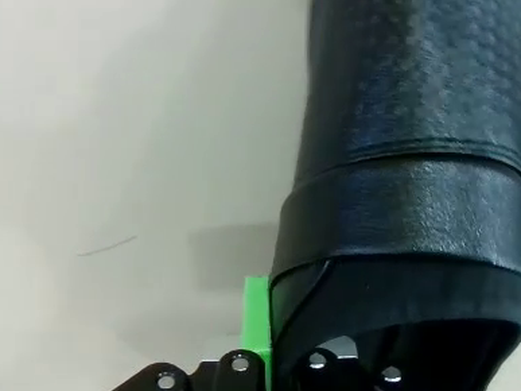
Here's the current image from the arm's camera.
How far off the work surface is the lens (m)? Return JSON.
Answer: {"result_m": 0.180}
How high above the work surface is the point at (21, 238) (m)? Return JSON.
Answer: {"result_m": 0.000}
